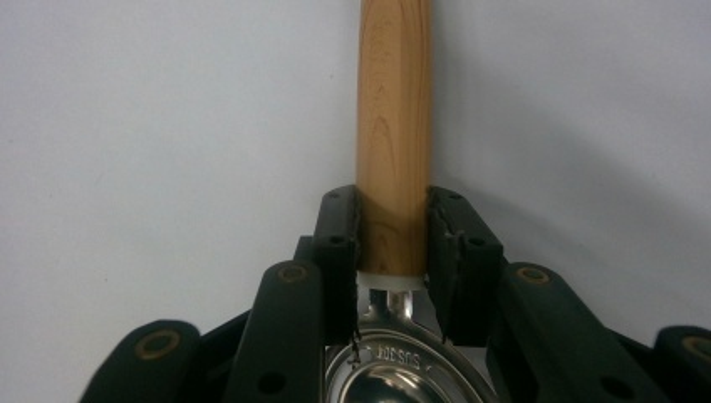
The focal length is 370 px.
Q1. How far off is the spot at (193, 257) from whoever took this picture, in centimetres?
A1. Its depth is about 13.4 centimetres.

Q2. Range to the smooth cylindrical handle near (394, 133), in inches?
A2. Approximately 3.5 inches.

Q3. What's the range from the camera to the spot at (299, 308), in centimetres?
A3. It's about 6.3 centimetres away.

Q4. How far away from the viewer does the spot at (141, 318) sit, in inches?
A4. The depth is 5.4 inches.

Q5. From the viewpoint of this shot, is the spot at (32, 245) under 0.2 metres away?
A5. yep

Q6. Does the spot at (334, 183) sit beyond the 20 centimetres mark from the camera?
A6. nope

